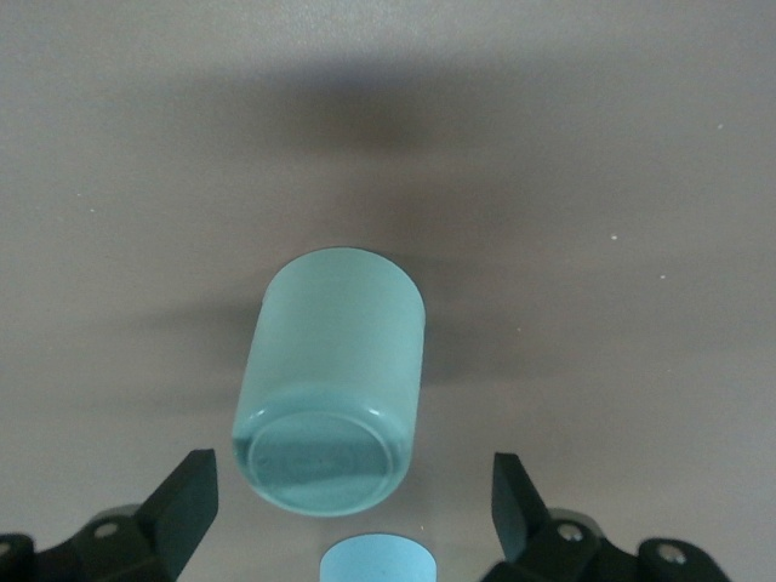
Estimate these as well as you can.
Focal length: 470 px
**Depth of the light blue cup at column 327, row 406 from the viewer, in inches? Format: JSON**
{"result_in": 5.2}

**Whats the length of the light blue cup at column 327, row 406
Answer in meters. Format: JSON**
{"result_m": 0.102}

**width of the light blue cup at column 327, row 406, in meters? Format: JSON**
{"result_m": 0.058}

